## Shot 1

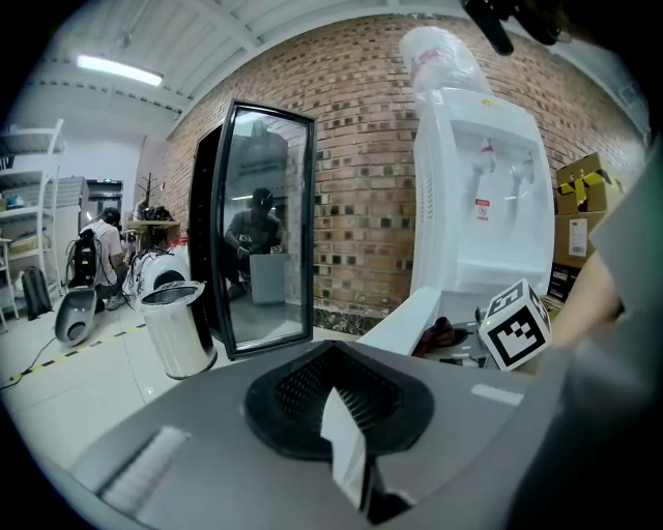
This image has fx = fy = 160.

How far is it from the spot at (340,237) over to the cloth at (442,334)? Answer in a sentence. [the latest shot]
I'd say 24.1 inches.

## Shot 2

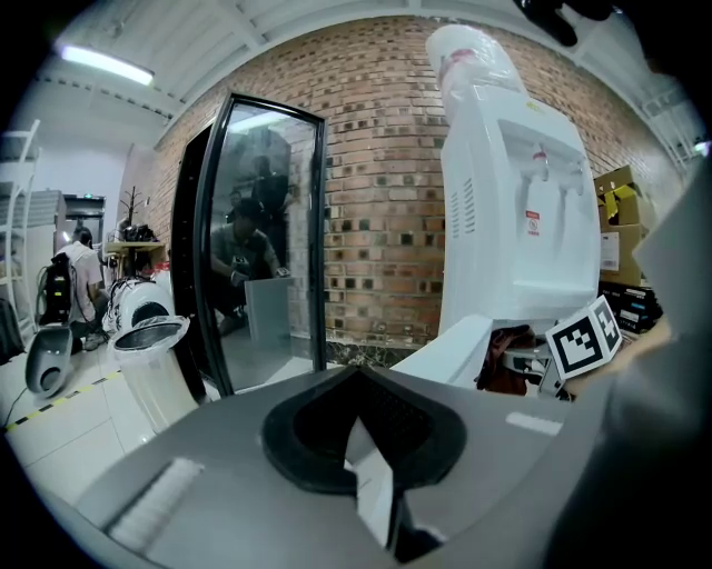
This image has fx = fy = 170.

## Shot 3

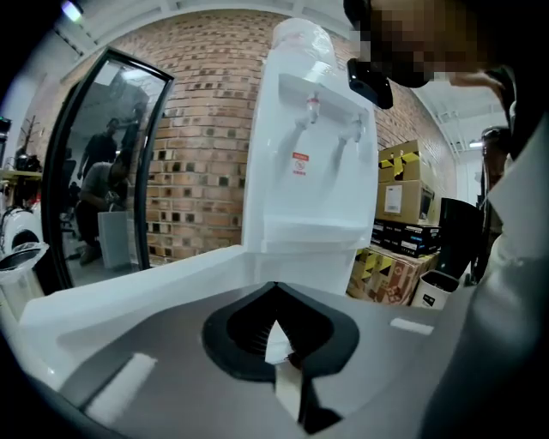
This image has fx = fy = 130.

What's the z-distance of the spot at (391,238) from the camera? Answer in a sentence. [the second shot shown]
It's 25.0 inches away.

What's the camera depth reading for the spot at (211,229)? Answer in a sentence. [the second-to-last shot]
It's 13.9 inches away.

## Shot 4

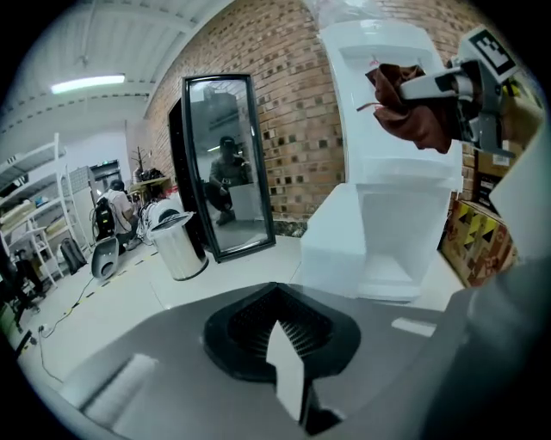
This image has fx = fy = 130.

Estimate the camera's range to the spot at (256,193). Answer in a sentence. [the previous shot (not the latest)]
I'd estimate 7.6 inches.

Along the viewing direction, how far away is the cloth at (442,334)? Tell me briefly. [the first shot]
Around 7.5 inches.

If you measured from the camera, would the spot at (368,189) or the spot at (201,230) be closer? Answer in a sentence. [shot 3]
I'd say the spot at (368,189).

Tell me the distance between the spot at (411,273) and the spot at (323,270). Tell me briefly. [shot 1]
~16.7 inches

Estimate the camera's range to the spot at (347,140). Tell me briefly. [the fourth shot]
Maybe 9.4 inches.

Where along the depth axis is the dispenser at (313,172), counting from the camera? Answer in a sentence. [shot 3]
I'd say 9.6 inches.

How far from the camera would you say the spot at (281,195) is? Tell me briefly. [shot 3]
Depth: 9.1 inches.

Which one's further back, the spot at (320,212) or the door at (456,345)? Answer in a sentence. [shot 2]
It's the spot at (320,212).

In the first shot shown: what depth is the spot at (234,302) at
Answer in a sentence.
It's about 20.5 inches away.

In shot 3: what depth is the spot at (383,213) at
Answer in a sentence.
The spot at (383,213) sits about 24.8 inches away.

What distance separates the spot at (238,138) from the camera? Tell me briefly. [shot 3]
21.6 inches or so.

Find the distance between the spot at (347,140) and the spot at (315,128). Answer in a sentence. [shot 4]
The distance is about 18.5 inches.

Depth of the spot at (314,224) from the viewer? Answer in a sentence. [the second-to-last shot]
I'd say 8.1 inches.

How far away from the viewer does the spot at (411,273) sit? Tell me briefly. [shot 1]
25.6 inches.

